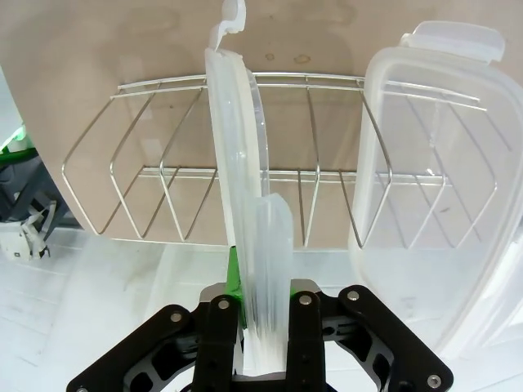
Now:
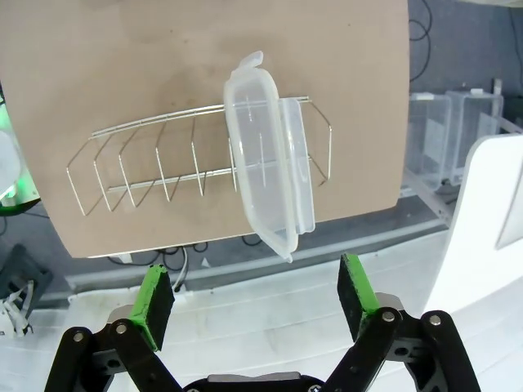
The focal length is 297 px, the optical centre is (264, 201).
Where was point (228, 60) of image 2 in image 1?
[384, 4]
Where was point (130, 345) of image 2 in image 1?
on the gripper
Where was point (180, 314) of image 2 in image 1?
[207, 253]
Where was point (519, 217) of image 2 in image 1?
out of view
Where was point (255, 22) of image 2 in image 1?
out of view
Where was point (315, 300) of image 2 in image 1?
[350, 265]
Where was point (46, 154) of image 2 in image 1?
[49, 111]
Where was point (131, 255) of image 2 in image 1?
hidden
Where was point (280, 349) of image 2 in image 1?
hidden
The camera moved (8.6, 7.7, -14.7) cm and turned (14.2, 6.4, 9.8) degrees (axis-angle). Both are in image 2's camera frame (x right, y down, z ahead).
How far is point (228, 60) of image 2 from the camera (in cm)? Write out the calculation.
Same point in image 1: (384, 4)
Lens distortion: too large to triangulate
Depth by eye ≈ 34.0 cm
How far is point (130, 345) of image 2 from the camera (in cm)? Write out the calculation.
Same point in image 1: it moves with the camera, so can't triangulate
Depth by eye ≈ 8.2 cm
